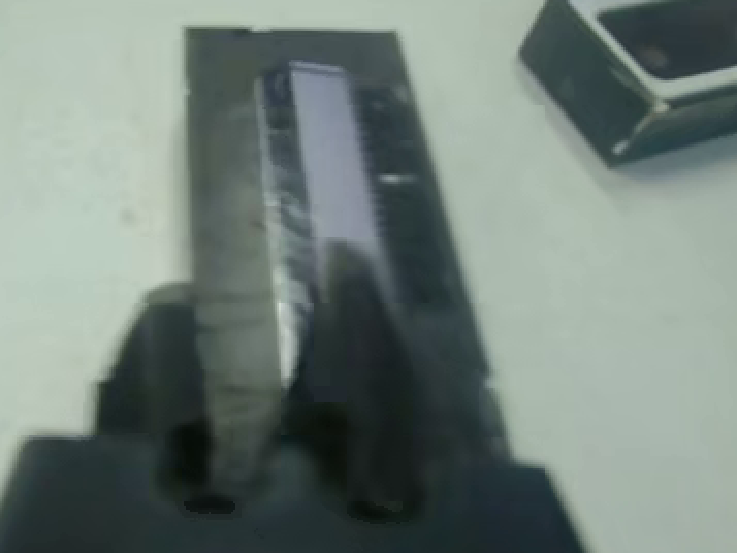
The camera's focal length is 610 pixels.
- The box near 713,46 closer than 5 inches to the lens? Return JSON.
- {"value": false}
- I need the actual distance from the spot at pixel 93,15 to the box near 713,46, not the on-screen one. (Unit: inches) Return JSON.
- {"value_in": 6.9}
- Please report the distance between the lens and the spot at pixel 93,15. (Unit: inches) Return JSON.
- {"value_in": 7.0}
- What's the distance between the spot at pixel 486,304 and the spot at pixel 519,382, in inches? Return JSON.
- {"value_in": 0.8}
